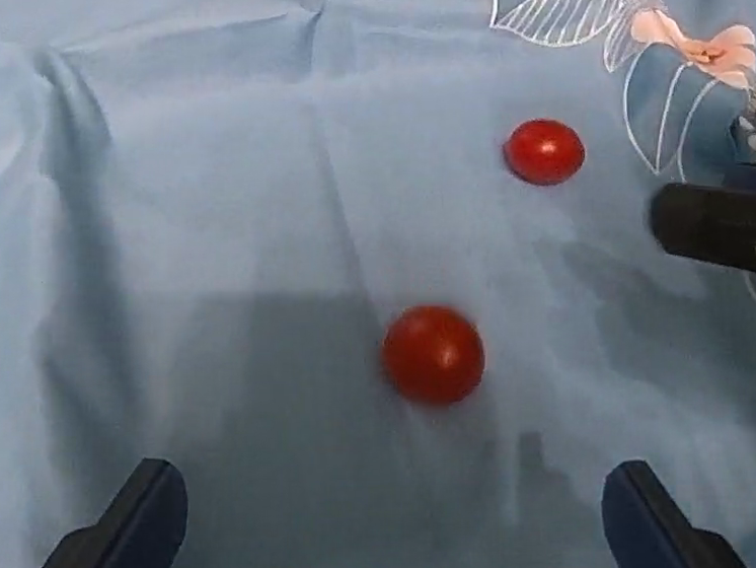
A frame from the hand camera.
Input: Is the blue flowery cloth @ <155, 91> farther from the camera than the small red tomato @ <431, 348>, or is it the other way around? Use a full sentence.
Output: Looking at the blue flowery cloth @ <155, 91> and the small red tomato @ <431, 348>, the one further back is the blue flowery cloth.
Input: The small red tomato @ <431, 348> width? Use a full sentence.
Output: The physical width of the small red tomato @ <431, 348> comes out to 1.1 inches.
